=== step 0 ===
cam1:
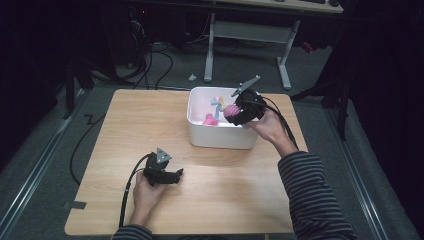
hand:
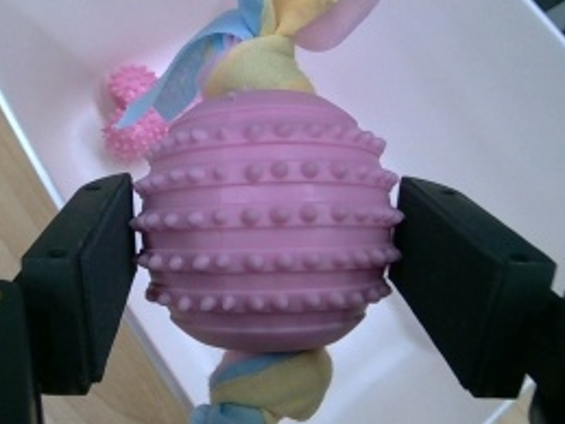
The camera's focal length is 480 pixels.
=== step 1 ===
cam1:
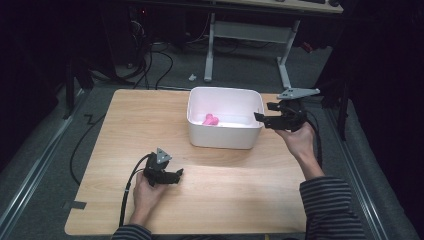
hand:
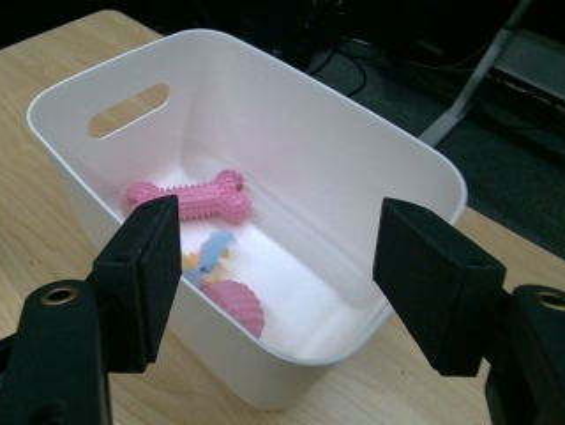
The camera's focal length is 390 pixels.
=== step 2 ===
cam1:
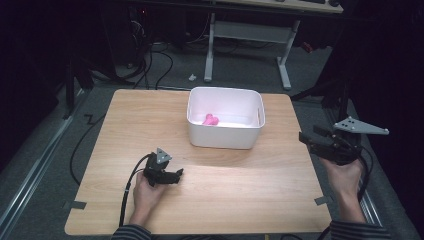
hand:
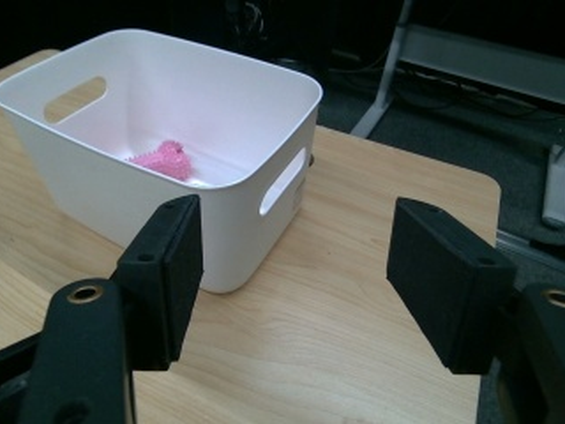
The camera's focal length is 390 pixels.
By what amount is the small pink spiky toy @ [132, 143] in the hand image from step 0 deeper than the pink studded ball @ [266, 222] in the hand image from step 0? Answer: Roughly 17.4 cm farther from the camera.
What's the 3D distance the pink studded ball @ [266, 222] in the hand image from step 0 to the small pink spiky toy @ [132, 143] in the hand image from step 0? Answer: About 19.5 cm, straight-line.
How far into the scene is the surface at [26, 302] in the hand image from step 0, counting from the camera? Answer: Looks like 6.7 cm.
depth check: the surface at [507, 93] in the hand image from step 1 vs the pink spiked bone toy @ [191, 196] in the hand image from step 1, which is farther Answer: Farther: the surface at [507, 93] in the hand image from step 1
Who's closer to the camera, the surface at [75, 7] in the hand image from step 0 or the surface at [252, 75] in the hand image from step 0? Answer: Looks like the surface at [252, 75] in the hand image from step 0.
